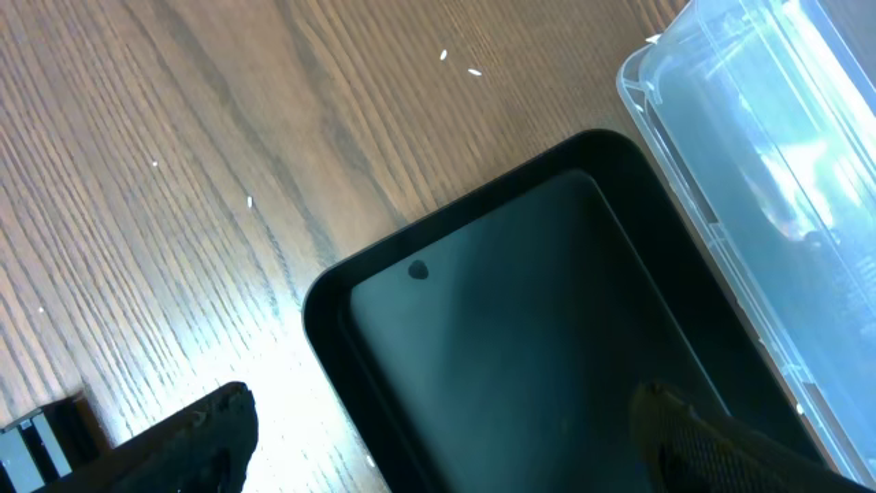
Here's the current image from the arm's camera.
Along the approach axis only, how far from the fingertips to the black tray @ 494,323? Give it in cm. 13.7 cm
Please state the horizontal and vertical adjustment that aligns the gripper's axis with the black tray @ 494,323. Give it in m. 0.031 m right, then 0.077 m down
